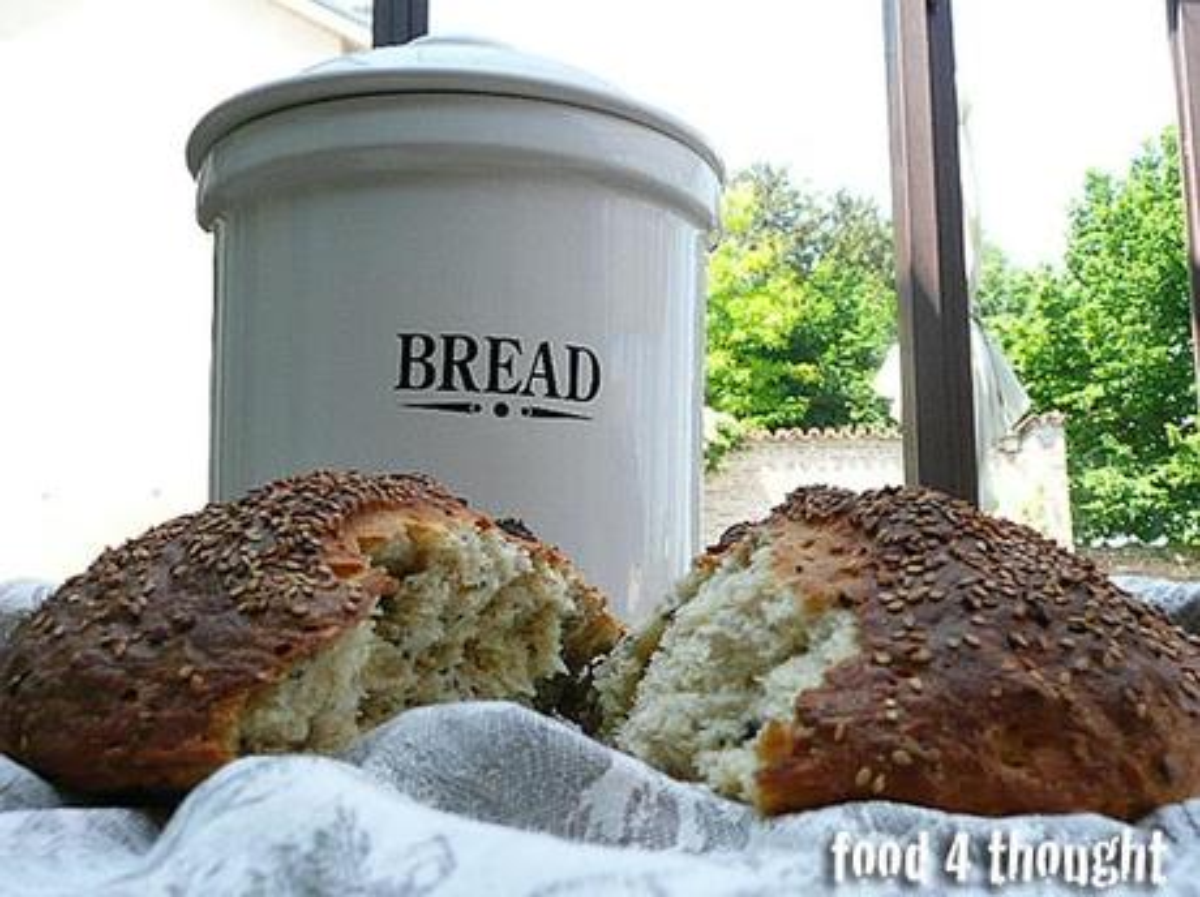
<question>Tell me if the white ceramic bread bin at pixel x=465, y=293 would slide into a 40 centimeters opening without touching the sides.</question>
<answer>yes</answer>
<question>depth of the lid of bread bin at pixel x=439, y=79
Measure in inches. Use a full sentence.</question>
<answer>From where the picture was taken, the lid of bread bin at pixel x=439, y=79 is about 42 inches away.</answer>
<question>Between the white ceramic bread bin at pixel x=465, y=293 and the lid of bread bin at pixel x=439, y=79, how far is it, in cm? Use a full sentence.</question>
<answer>The segment joining the lid of bread bin at pixel x=439, y=79 and the white ceramic bread bin at pixel x=465, y=293 has a length of 10 centimeters.</answer>
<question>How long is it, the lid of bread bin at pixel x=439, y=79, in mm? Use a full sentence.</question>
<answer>Physically, the lid of bread bin at pixel x=439, y=79 is about 228 millimeters in length.</answer>
